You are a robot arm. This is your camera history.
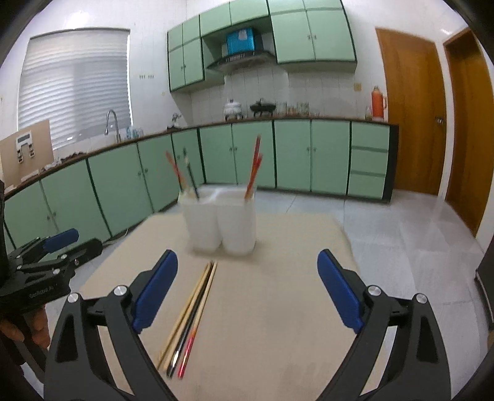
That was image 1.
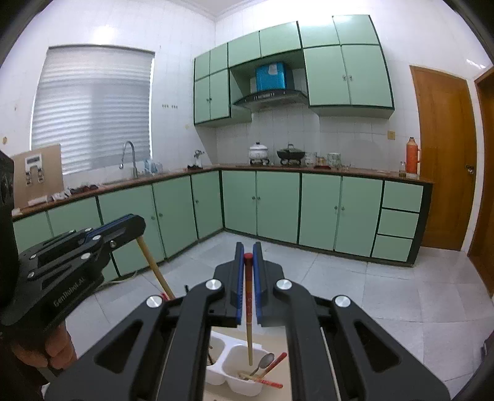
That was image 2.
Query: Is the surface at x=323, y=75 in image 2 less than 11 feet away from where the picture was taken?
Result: Yes.
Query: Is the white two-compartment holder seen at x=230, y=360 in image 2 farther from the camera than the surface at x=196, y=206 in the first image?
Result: No.
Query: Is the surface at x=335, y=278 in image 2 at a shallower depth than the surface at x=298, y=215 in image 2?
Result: Yes.
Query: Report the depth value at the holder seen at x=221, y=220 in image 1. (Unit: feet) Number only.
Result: 1.2
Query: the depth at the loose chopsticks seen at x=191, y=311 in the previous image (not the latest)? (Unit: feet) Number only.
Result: 0.8
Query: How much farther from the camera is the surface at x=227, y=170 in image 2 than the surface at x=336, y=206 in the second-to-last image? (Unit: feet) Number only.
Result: 1.6
